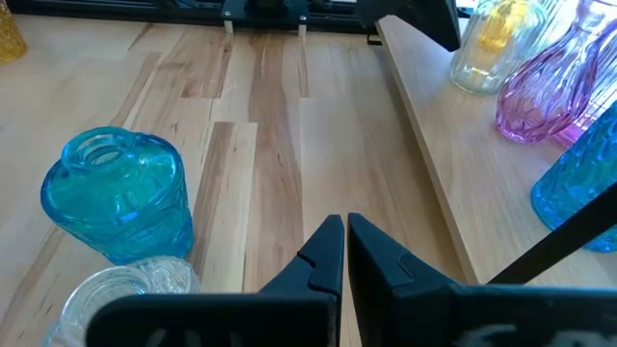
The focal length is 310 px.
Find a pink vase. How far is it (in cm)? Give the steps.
Location: (543, 100)
Edges: (542, 51), (589, 94)
Size in the image = sqrt((589 - 542)^2 + (94 - 51)^2) = 64 px
Actual size ≈ 4.7 cm
Distance = focal length * actual size / size in the image = 310 * 4.7 / 64 = 22.8 cm
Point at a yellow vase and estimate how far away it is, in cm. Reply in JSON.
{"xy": [13, 47], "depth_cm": 36.7}
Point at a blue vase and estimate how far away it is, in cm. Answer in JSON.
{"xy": [114, 186], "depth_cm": 16.1}
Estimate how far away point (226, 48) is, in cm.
42.6
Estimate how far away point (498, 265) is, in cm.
19.3
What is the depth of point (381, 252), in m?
0.075
